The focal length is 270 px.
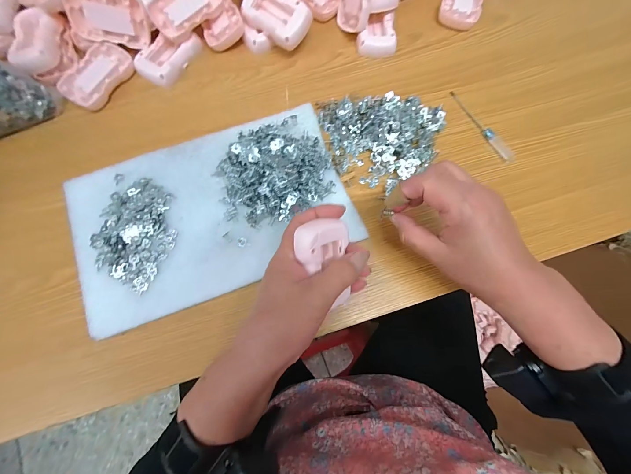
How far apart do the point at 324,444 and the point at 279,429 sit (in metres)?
0.072

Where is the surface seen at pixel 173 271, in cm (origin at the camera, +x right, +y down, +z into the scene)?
(-15.6, 3.8, 29.6)

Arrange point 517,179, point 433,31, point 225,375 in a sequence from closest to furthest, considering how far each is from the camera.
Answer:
point 225,375 → point 517,179 → point 433,31

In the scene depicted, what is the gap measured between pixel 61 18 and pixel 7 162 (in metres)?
0.203

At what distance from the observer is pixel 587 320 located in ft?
0.707

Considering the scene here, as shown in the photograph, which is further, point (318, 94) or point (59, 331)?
point (59, 331)

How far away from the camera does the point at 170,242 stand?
302 mm

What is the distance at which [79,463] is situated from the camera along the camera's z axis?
1003mm

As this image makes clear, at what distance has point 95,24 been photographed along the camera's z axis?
0.336m

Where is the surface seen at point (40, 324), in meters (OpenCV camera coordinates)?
(-0.509, 0.162, 0.499)

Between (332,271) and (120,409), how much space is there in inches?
49.30

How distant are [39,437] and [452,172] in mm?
1577

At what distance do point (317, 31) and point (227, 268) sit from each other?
0.348m

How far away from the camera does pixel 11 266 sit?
40.3 centimetres

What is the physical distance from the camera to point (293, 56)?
369 mm

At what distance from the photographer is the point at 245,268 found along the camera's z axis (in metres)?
0.299

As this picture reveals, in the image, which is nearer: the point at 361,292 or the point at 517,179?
the point at 361,292

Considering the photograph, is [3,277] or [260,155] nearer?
[260,155]

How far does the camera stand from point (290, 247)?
23.6 cm

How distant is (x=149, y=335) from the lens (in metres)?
0.291

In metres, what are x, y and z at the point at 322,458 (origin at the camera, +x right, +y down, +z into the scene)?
(0.007, 0.200, 0.244)

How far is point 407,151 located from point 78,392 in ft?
1.463

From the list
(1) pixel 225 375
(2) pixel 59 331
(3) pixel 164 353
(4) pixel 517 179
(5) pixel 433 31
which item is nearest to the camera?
(1) pixel 225 375
